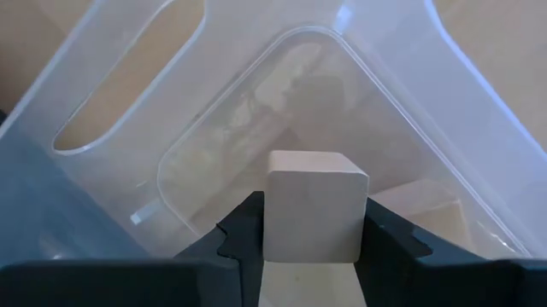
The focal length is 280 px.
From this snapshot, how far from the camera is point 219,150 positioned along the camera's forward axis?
146mm

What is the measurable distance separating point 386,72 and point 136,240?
0.166m

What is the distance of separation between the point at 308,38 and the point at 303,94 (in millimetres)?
26

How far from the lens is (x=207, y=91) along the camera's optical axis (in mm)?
141

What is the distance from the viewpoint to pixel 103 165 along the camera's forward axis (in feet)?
0.513

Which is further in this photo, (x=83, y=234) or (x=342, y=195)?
(x=83, y=234)

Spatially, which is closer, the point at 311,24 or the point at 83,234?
the point at 311,24

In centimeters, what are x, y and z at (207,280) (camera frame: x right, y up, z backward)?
(-1.0, -1.8, -4.0)

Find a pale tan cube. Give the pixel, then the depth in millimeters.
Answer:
(312, 205), 77 millimeters

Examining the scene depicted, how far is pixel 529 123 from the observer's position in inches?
4.99

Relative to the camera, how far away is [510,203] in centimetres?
13.6

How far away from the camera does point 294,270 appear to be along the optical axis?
153 mm

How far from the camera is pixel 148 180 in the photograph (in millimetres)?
155

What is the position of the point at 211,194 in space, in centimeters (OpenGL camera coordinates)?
(-3.5, -2.0, -15.2)

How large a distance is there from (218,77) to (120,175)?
0.264 feet

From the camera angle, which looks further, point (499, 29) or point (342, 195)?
point (499, 29)

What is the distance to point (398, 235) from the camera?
69 mm

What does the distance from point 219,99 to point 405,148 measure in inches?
3.79
